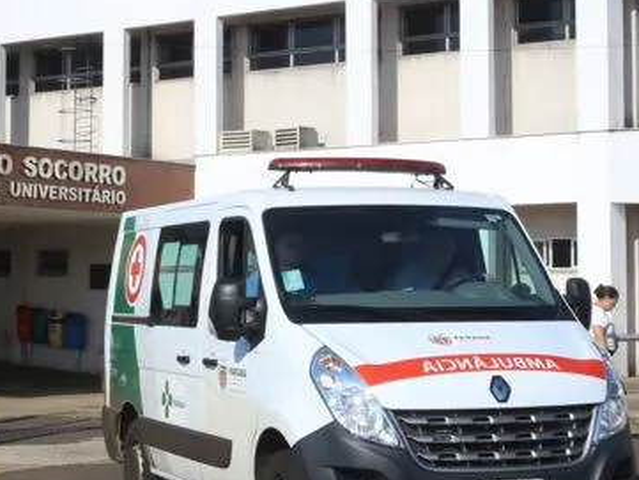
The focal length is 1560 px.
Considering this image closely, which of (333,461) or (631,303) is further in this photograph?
(631,303)

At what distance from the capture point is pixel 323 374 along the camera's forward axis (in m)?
8.33

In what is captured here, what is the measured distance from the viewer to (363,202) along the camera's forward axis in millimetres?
9568

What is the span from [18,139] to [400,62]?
10.0 metres

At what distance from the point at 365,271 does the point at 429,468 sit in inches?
59.8

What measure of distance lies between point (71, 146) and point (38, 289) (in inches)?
128

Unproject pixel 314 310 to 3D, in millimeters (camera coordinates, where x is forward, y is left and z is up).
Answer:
(8870, 31, -401)

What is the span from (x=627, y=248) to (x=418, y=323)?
64.3 ft

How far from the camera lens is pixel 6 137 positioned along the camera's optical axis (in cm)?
3524

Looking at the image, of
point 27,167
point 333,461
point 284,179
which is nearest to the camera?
point 333,461

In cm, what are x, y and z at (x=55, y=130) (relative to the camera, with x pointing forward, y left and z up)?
(3469, 592, 246)

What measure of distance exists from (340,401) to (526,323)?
133 cm

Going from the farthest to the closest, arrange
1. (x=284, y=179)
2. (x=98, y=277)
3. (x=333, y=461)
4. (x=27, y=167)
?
(x=98, y=277) > (x=27, y=167) > (x=284, y=179) > (x=333, y=461)

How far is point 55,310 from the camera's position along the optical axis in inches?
1305

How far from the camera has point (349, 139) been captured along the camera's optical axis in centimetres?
2980

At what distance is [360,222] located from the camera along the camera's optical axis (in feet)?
31.1

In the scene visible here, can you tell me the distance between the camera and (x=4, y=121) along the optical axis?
3503 cm

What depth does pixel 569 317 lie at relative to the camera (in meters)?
9.26

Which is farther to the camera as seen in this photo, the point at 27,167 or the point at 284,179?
the point at 27,167

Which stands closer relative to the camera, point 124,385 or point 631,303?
point 124,385

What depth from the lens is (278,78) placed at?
3171cm

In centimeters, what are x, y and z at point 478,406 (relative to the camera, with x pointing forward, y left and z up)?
(818, -82, -86)

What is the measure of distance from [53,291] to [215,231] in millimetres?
23929
